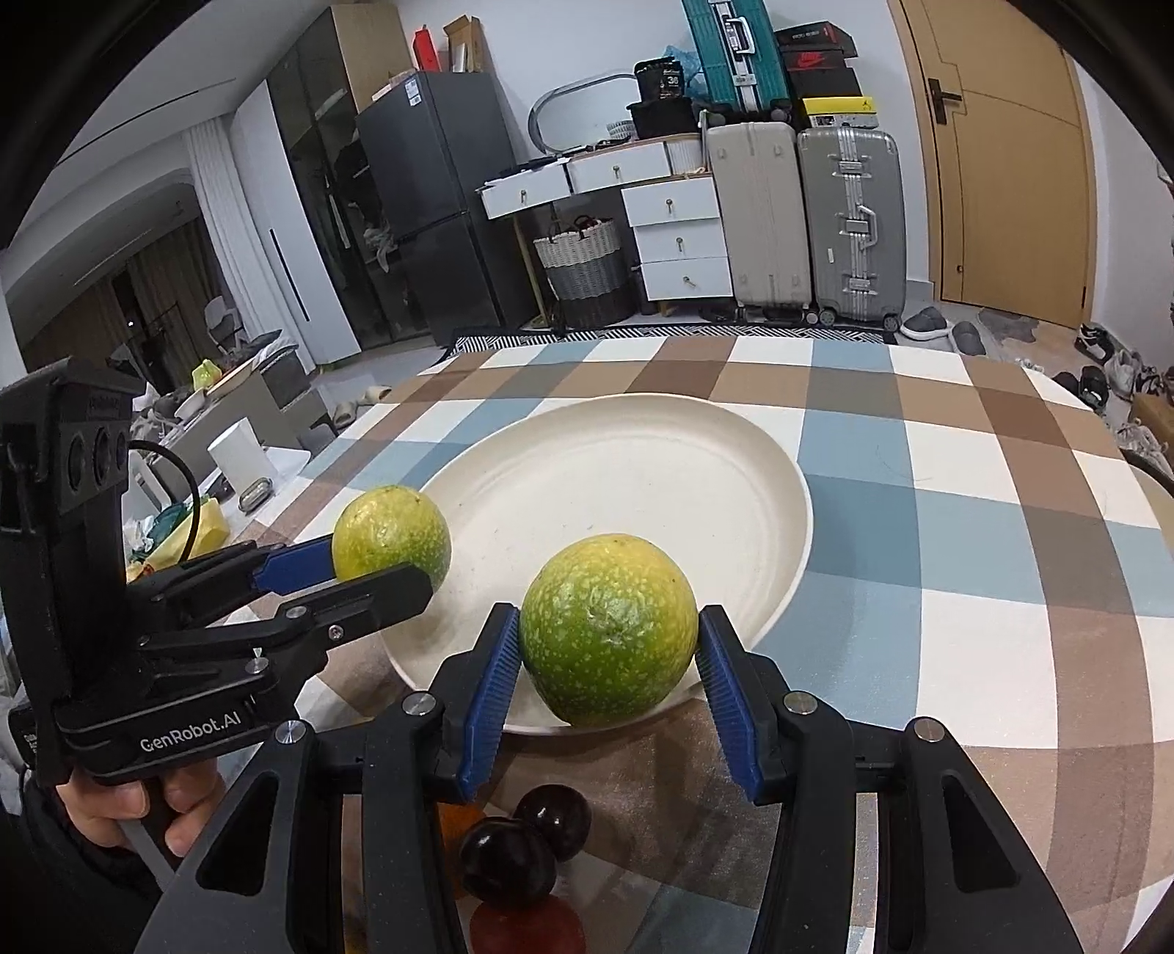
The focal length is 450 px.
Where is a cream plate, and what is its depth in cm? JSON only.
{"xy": [674, 472], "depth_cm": 23.3}
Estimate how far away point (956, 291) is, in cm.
174.3
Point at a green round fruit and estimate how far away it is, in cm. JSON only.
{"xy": [609, 614], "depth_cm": 10.3}
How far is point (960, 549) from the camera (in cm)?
15.8
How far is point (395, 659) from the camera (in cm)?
15.5
